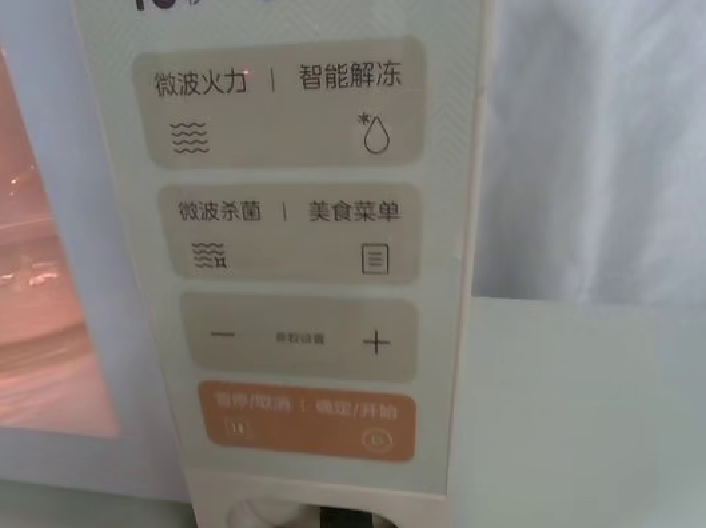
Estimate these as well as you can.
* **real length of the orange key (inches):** 2.3
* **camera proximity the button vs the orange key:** orange key
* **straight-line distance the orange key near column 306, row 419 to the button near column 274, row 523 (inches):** 1.8
